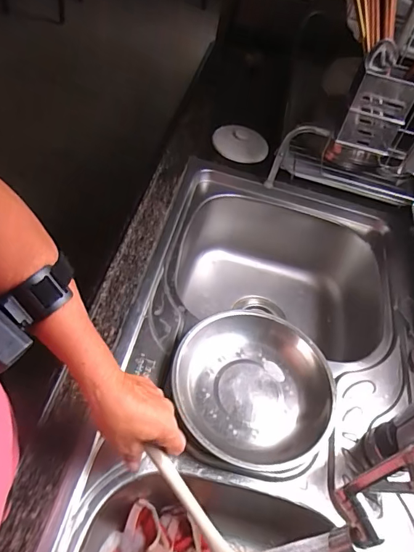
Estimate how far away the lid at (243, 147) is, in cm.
87.1
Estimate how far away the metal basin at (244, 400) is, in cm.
55.2
